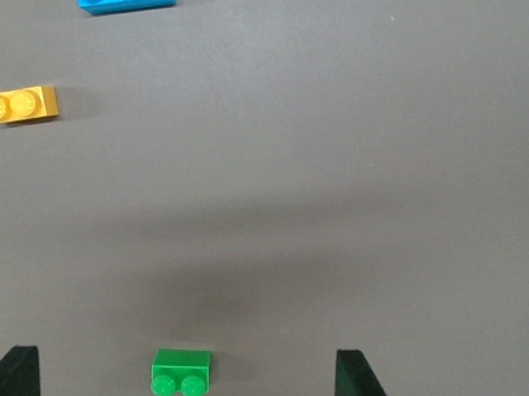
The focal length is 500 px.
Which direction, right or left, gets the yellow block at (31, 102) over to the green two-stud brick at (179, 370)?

Right

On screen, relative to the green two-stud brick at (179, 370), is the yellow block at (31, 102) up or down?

Up

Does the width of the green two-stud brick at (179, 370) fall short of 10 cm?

Yes

